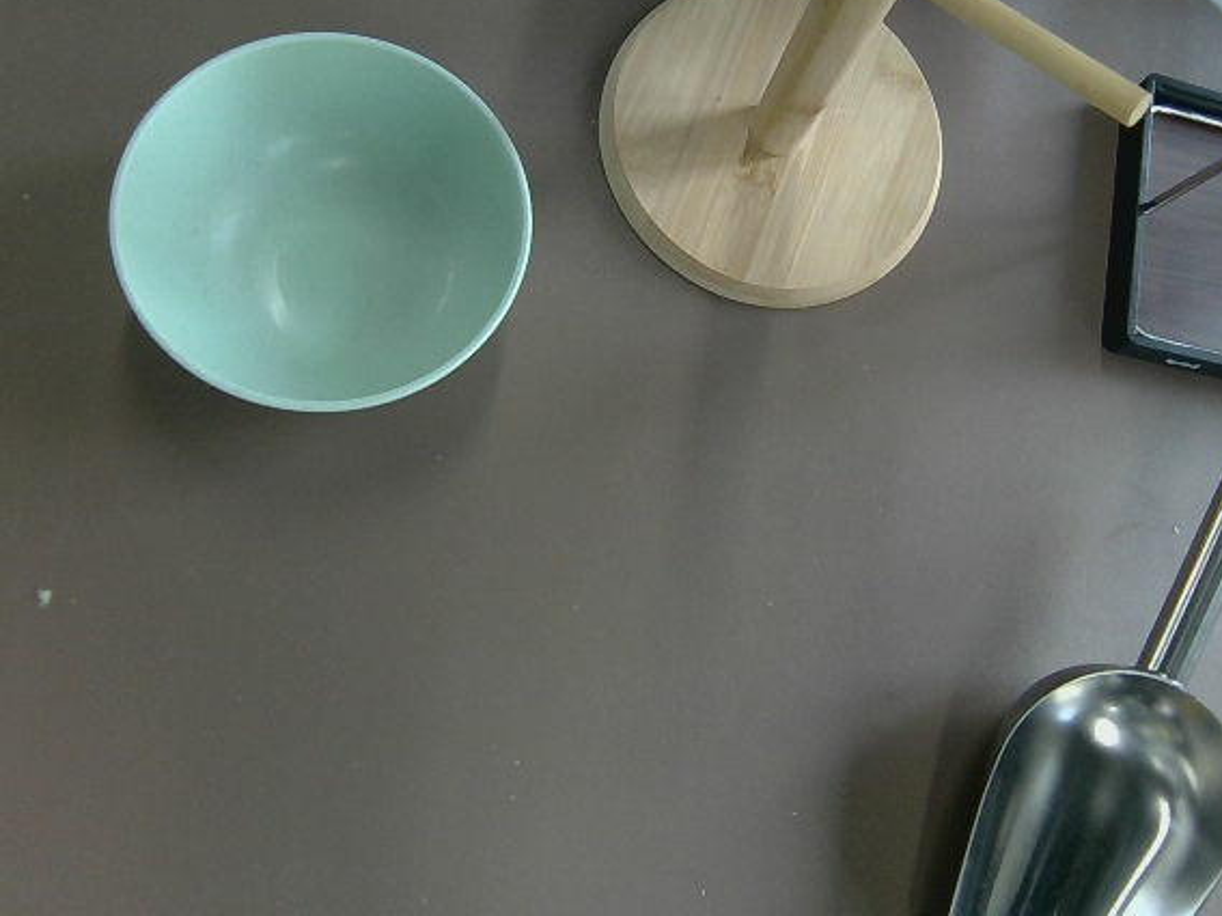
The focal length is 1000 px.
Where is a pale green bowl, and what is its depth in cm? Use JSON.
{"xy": [322, 216], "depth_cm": 38.0}
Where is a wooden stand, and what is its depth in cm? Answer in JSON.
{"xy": [774, 141], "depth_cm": 40.7}
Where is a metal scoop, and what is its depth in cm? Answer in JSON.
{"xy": [1111, 789], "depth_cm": 37.7}
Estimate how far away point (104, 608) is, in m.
0.35
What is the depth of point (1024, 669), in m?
0.41
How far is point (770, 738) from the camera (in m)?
0.38
